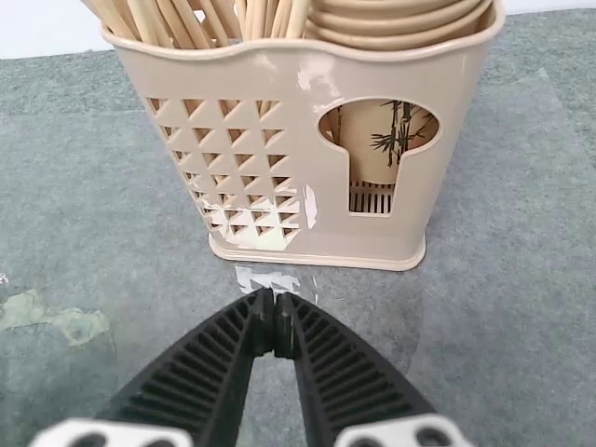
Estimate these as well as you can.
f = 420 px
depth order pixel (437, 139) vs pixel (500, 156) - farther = pixel (500, 156)
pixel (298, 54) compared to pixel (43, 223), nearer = pixel (298, 54)
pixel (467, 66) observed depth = 14.1 centimeters
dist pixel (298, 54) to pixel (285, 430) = 18.1 centimeters
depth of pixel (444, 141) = 17.2 centimeters
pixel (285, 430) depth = 21.8 centimeters
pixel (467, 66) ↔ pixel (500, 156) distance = 19.1 centimeters
